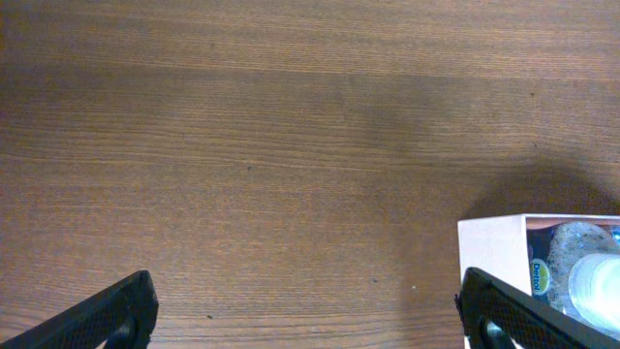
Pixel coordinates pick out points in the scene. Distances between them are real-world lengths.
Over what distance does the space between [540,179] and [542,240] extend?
0.135 meters

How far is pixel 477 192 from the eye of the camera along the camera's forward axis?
31.2 centimetres

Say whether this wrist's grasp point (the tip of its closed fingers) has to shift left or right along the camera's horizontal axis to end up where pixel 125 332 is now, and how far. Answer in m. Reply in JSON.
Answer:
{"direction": "left", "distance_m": 0.047}

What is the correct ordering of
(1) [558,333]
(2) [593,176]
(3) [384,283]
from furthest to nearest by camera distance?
(2) [593,176] → (3) [384,283] → (1) [558,333]

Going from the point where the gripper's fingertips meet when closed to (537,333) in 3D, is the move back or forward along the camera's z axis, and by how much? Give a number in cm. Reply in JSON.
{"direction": "back", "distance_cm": 3.1}

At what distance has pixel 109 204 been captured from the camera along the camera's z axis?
0.996 feet

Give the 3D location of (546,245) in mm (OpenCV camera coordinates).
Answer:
(157, 47, 207)

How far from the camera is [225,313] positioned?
11.21 inches

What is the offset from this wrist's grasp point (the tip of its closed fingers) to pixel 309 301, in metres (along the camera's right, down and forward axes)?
(0.000, 0.082, 0.193)

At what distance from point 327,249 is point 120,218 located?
20.1cm

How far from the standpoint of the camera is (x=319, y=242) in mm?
299

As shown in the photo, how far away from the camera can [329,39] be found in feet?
1.134

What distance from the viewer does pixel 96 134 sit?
1.044 feet

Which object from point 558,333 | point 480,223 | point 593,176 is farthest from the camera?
point 593,176

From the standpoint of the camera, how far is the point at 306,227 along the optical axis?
0.991ft

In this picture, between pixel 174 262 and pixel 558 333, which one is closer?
pixel 558 333

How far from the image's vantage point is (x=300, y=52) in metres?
0.341

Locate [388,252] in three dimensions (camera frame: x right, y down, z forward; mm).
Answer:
(74, 73, 298)

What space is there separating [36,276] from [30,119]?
0.158 meters

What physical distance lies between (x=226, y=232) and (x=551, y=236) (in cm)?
25.9

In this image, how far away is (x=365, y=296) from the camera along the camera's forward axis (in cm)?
29.0

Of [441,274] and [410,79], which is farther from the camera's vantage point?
[410,79]

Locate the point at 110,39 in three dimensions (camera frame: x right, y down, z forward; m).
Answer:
(-0.219, -0.149, 0.341)

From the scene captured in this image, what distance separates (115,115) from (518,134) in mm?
419

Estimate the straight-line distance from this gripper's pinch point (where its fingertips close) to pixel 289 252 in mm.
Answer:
206

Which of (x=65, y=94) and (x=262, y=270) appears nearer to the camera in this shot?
(x=262, y=270)

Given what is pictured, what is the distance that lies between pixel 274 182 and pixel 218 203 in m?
0.058
